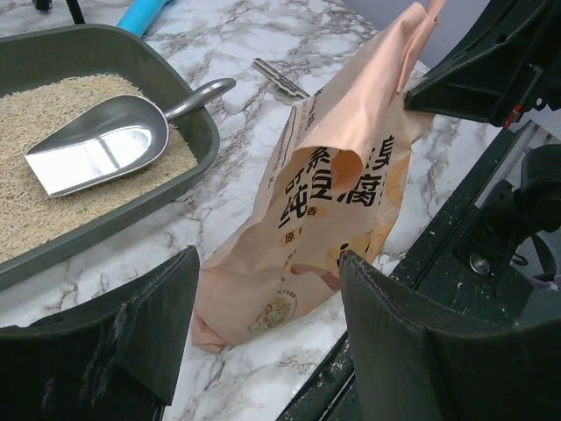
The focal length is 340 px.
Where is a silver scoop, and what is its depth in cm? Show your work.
Pixel: (121, 135)
Endpoints: (36, 177), (232, 79)
Size in pixels = sqrt((232 - 36)**2 + (177 - 79)**2) = 219 px
Actual size ~ 23.0 cm
Depth = focal length * actual size / size in pixels = 340 * 23.0 / 219 = 35.7 cm
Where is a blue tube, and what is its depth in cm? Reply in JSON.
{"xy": [135, 19], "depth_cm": 49.2}
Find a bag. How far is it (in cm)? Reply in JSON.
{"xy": [259, 285], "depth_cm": 26.3}
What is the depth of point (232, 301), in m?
0.274
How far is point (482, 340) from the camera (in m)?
0.043
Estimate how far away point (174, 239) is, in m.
0.378
